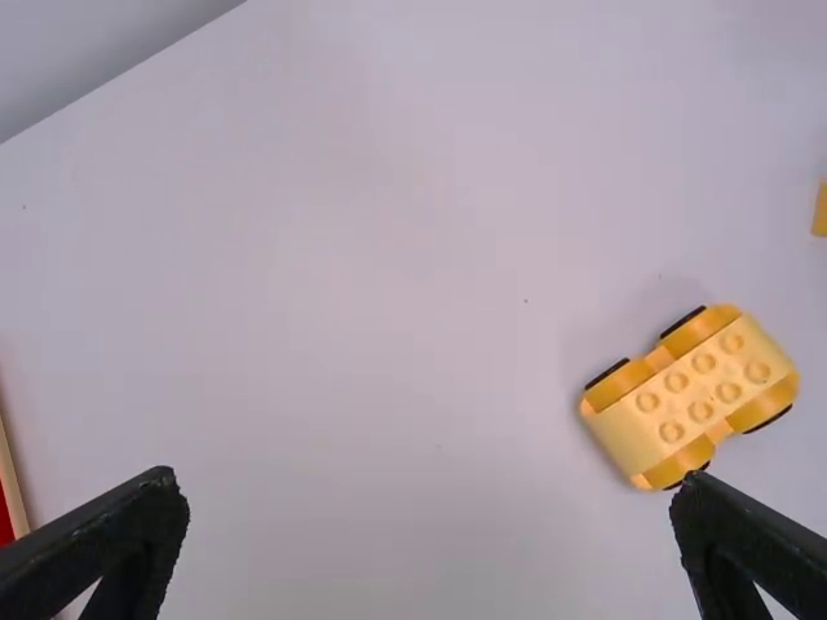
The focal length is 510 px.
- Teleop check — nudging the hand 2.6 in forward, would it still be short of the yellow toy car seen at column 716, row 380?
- yes
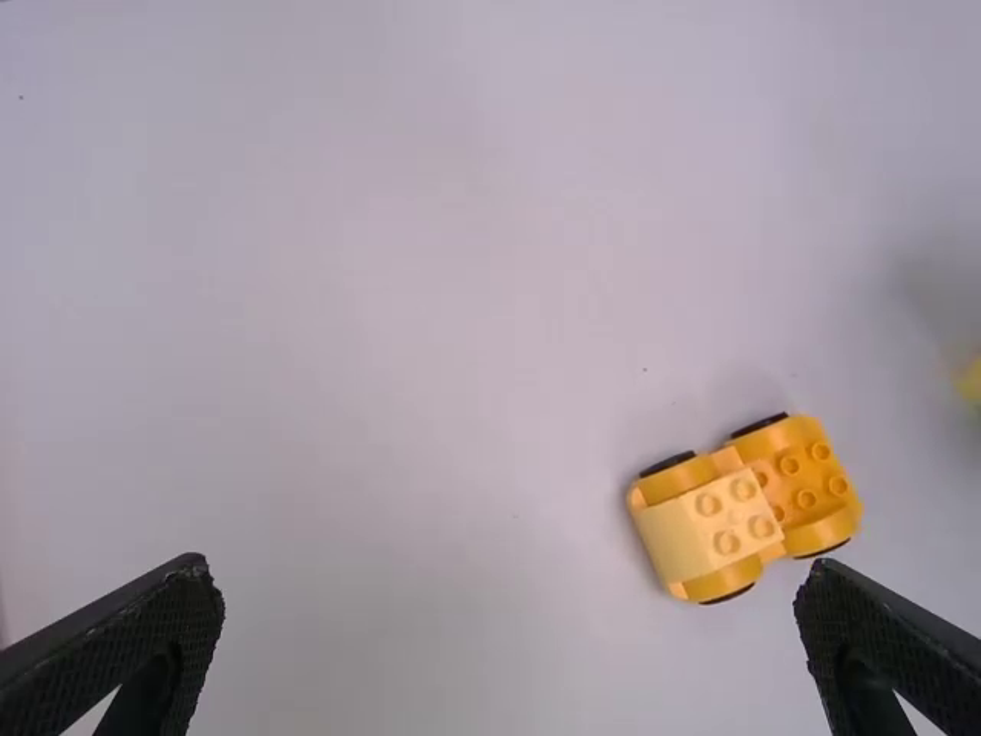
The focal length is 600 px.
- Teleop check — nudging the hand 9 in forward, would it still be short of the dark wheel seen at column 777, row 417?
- no
